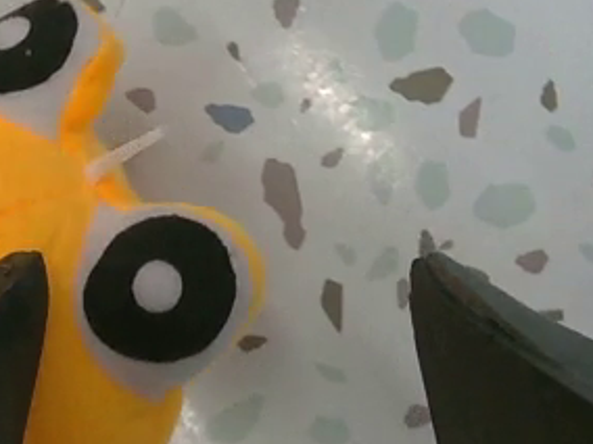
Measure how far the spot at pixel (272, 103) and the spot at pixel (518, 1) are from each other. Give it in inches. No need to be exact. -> About 4 in.
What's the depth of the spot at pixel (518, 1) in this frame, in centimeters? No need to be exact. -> About 28 cm.
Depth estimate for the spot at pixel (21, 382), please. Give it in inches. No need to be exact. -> About 5 in.
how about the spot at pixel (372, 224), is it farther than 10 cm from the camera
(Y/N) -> Y.
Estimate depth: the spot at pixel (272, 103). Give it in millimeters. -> About 270 mm.
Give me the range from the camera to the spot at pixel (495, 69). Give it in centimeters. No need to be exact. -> About 28 cm.
